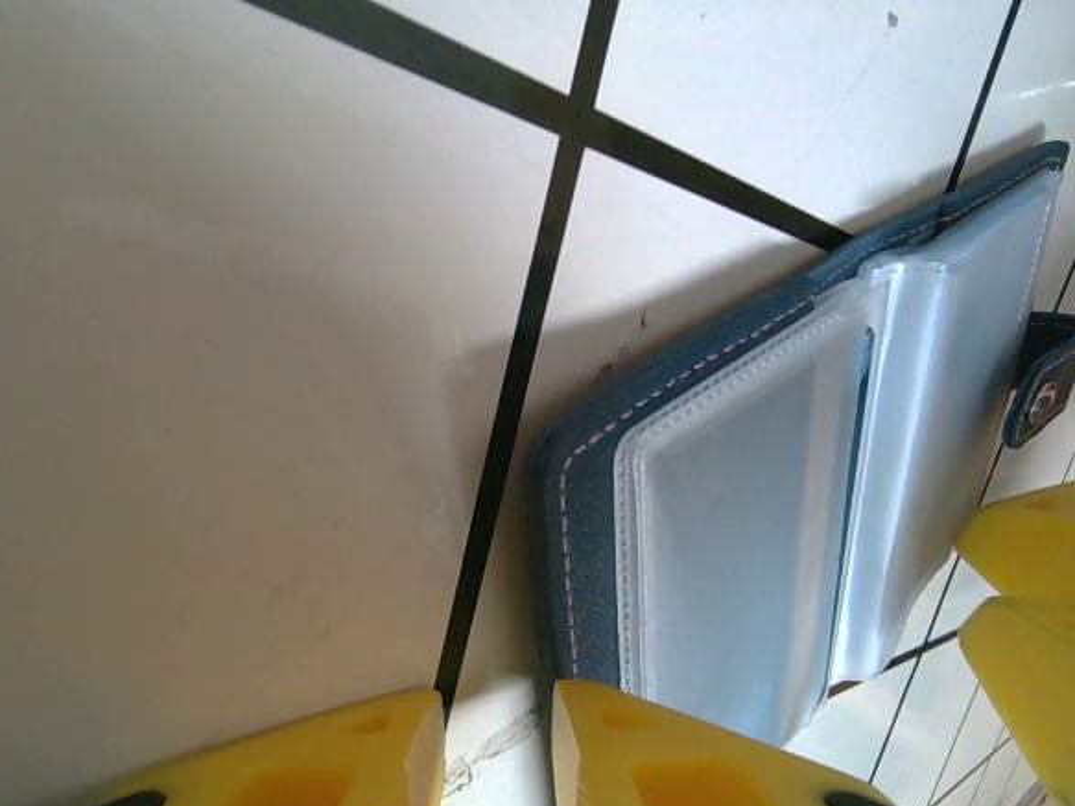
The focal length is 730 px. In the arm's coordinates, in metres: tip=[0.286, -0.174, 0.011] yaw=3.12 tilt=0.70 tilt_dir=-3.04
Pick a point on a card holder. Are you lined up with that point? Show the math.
Card holder: pixel (749, 508)
Where the gripper would land if it went straight down: (481, 703)
Gap right in the image ~ 0.041 m
Gap up in the image ~ 0.020 m
Image right, in the arm's axes = (cos(yaw), sin(yaw)) = (cos(3.12), sin(3.12)) = (-1.000, 0.022)
Image up, in the arm's axes = (-sin(yaw), cos(yaw)) = (-0.022, -1.000)
Move = gap right * image right + gap up * image up = 0.041 * (-1.000, 0.022) + 0.020 * (-0.022, -1.000) = (-0.041, -0.019) m
Goal = tip + move = (0.286, -0.174) + (-0.041, -0.019) = (0.245, -0.193) m
Length of the move = sqrt((-0.041)**2 + (-0.019)**2) = 0.045 m
Lined up (within 0.02 m)? 0.045 >= 0.02, so no
